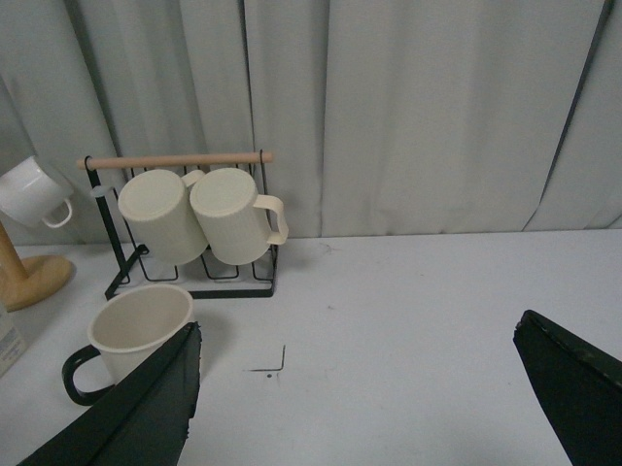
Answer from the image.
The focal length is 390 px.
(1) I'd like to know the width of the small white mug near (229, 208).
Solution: 8.9 centimeters
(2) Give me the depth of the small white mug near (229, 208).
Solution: 42.2 centimeters
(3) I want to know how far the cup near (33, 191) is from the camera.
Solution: 49.1 centimeters
